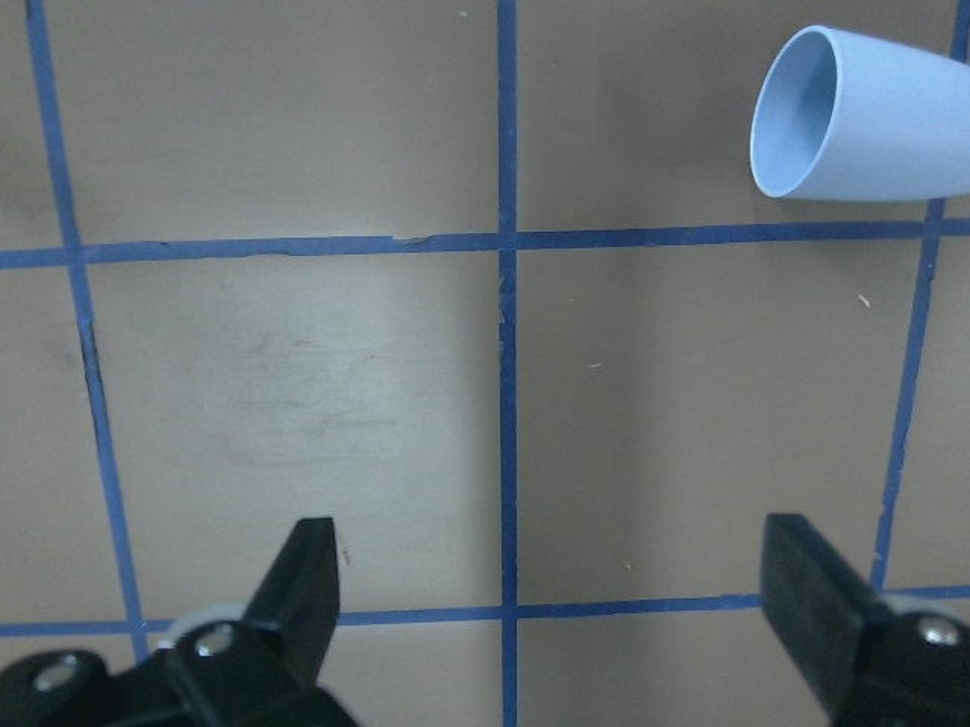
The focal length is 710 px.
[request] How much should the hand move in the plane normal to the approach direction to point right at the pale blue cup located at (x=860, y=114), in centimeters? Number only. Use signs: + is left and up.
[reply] -14.3, 11.3
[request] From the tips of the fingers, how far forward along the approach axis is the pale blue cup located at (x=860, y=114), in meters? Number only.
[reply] 0.180
